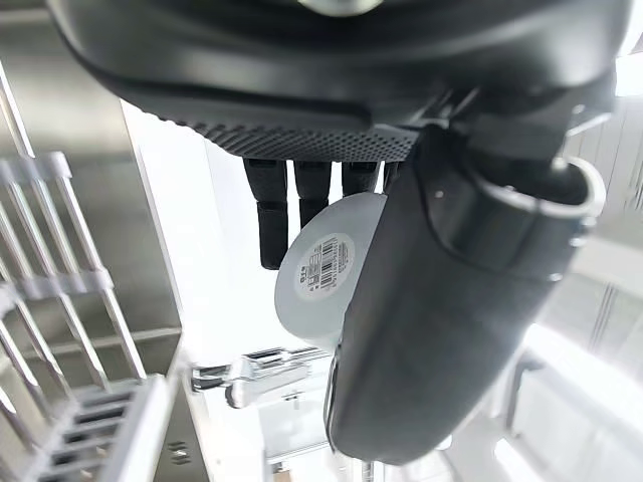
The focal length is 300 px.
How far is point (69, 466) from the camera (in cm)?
21.0
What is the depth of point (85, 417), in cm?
24.3
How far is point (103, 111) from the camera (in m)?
0.293
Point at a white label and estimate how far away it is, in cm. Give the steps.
Location: (325, 266)
Edge pixels: (298, 293), (352, 240)
Span in the image = sqrt((352 - 298)^2 + (293 - 240)^2) = 76 px
Actual span: about 3.0 cm
Distance from the camera = focal length * actual span / span in the image = 300 * 3.0 / 76 = 11.8 cm
